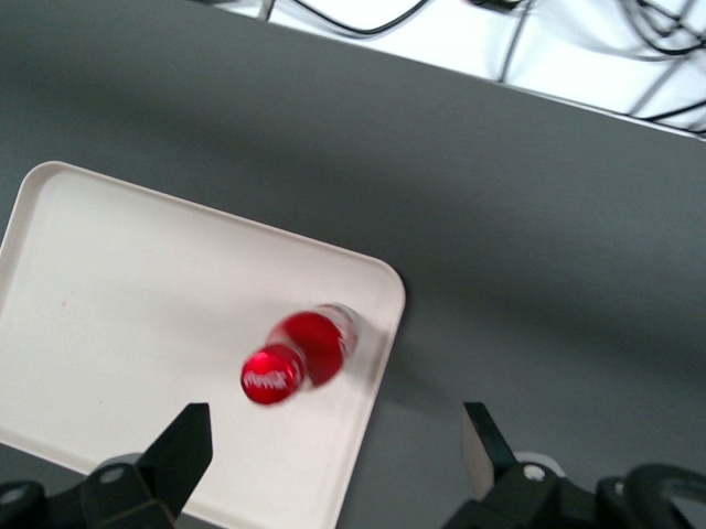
(1) Fingers open to 20 mm. Is the red cap at <273, 374> too wide for them? Return a boolean.
Solution: True
(2) If we moved the tray at <140, 292> instead of the camera, which way sideways would it need to go to be horizontally centred in the photo?
Solution: Right
(3) For the red cap at <273, 374> to end up at the tray at <140, 292>, does it shift right or left?
Solution: Left
(4) To get to the red cap at <273, 374>, what vertical direction in the photo does the tray at <140, 292> need to move in?
Solution: Down
(5) With the camera as the reference point, is the tray at <140, 292> closer or farther than the red cap at <273, 374>?
Solution: Farther
